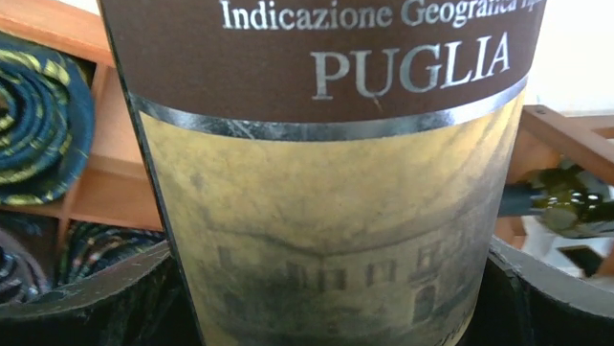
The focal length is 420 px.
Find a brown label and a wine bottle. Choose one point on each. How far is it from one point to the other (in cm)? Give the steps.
Brown label: at (279, 25), depth ≈ 4.6 cm
Wine bottle: at (324, 49), depth ≈ 4.8 cm
Difference across the image ≈ 0.5 cm
Depth difference = 4.8 - 4.6 = 0.2 cm
Straight-line distance = √(difference across the image² + depth difference²) = √(0.5² + 0.2²) = 0.5 cm
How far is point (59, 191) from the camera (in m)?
0.190
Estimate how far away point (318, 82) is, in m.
0.049
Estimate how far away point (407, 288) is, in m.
0.068
